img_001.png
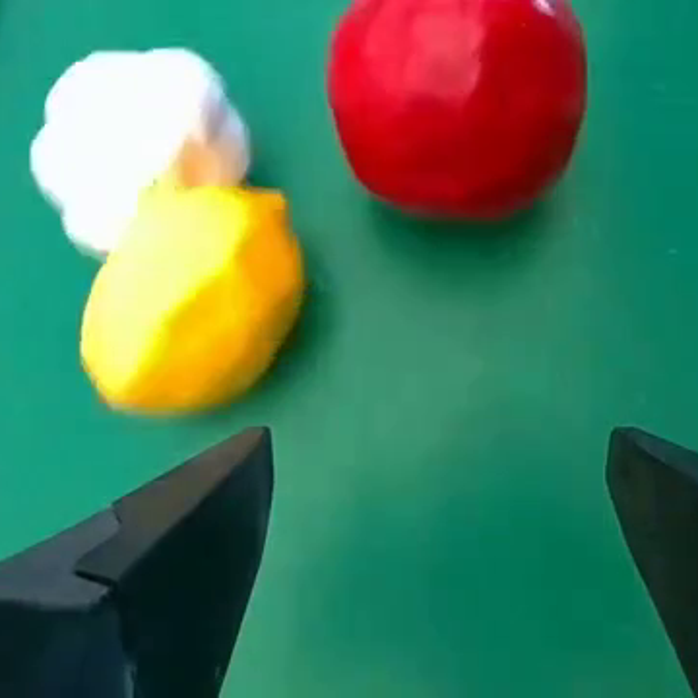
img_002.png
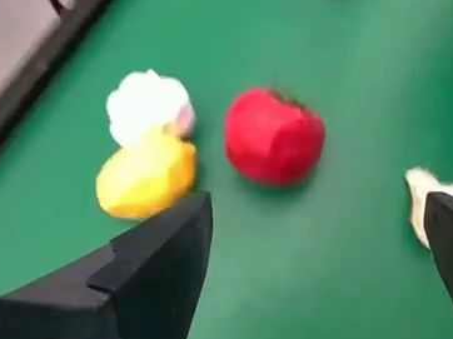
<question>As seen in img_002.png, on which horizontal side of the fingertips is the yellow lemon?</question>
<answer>left</answer>
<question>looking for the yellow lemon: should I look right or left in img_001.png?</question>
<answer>left</answer>
